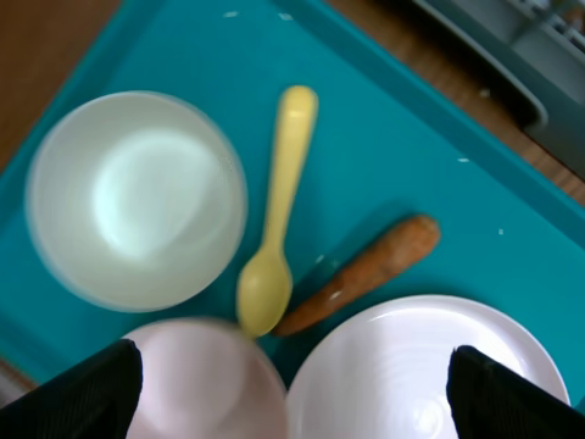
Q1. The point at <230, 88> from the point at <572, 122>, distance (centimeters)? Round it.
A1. 21 centimeters

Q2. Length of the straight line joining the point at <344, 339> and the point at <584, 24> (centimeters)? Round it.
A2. 20 centimeters

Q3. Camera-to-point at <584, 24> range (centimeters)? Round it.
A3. 17 centimeters

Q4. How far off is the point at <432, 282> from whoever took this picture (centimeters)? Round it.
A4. 27 centimeters

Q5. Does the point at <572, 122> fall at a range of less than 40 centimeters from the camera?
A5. yes

